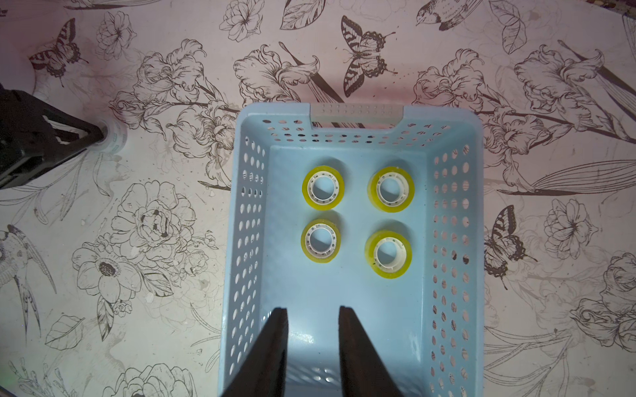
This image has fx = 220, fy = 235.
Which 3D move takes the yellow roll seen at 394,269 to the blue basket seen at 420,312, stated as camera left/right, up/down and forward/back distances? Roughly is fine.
4 cm right, 5 cm down, 1 cm forward
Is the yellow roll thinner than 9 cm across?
yes
